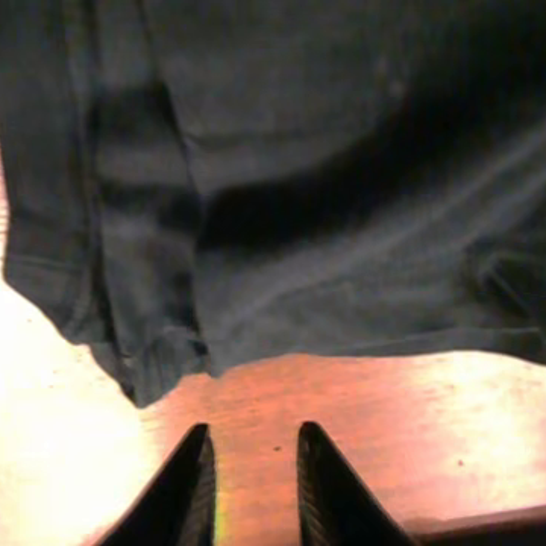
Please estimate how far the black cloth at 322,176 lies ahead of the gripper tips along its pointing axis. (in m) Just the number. 0.047
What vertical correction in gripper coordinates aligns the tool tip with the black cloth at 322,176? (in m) 0.041 up
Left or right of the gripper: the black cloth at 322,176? right
